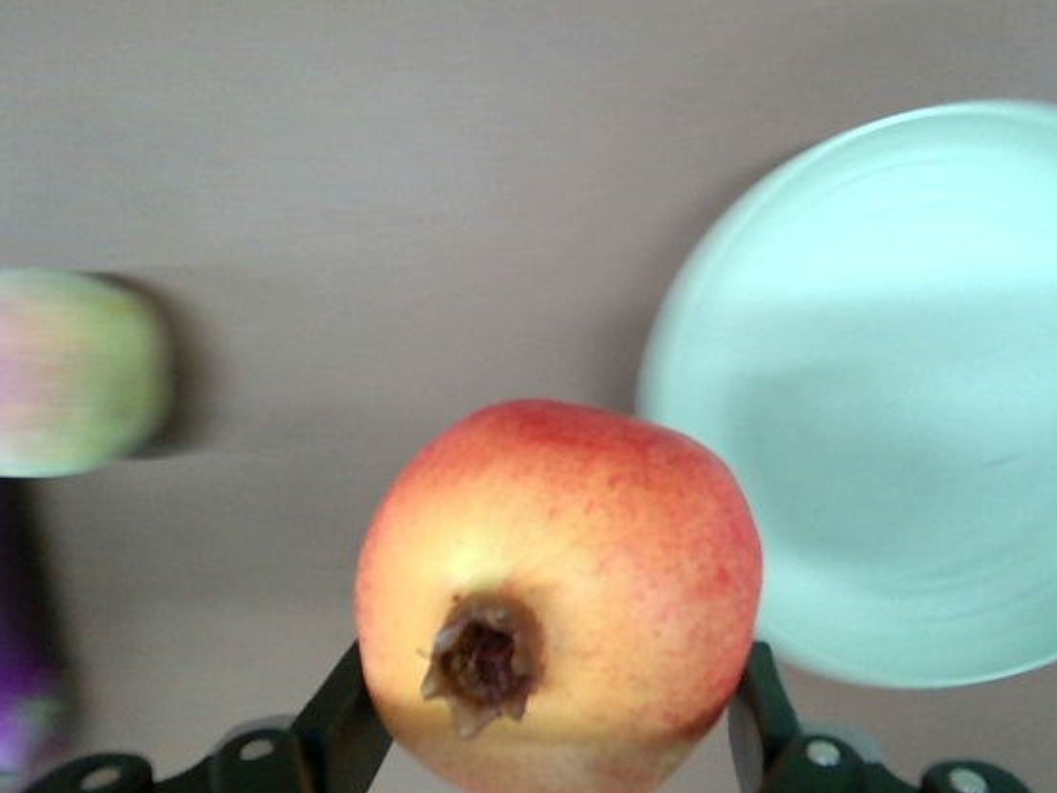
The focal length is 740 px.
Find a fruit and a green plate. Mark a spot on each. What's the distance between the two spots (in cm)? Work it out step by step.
Fruit: pixel (560, 597), depth ~ 11.3 cm
Green plate: pixel (956, 386), depth ~ 29.5 cm
Difference in the image plane ~ 14.9 cm
Depth difference = 29.5 - 11.3 = 18.2 cm
Total distance = sqrt(difference in the image plane**2 + depth difference**2) = sqrt(14.9**2 + 18.2**2) = 23.5 cm
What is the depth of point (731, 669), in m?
0.13
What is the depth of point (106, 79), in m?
0.29
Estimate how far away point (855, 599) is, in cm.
31.4
